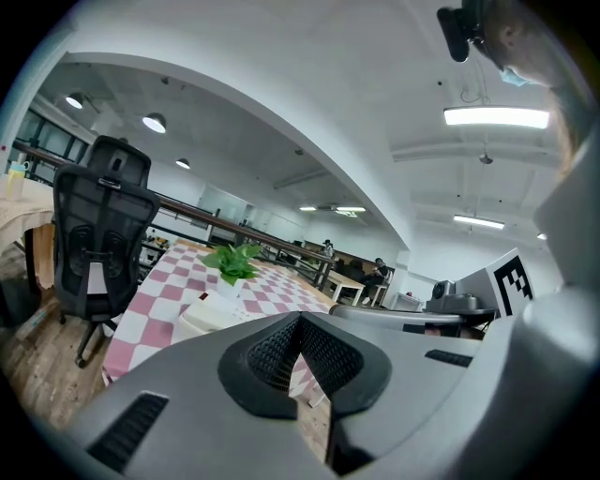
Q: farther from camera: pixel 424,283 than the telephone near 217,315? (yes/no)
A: yes
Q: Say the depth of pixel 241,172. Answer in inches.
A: about 184.3 in
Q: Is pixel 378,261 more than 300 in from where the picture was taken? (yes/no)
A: no
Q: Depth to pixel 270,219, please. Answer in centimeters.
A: about 551.5 cm
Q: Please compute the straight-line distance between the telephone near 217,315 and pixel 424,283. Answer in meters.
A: about 5.044 m
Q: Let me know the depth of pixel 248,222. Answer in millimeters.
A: about 5506 mm
